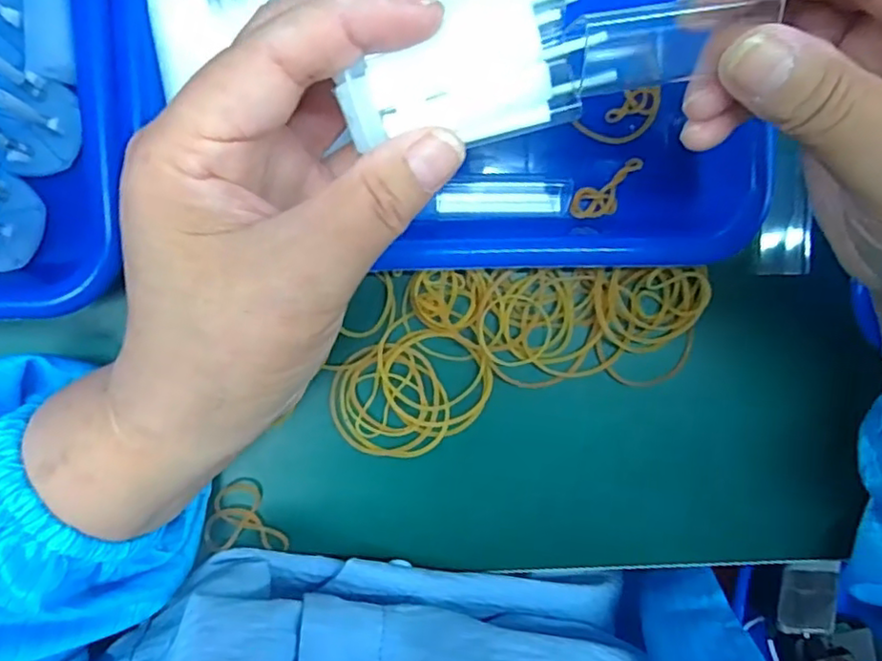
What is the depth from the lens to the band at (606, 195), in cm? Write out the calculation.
Edge pixels: (569, 210), (643, 166)
True span parallel to the image plane: about 3.6 cm
Span in pixels = sqrt((643 - 569)^2 + (210 - 166)^2) = 86 px
Focal length: about 630 px
Depth = focal length * true span / span in pixels = 630 * 3.6 / 86 = 26.4 cm
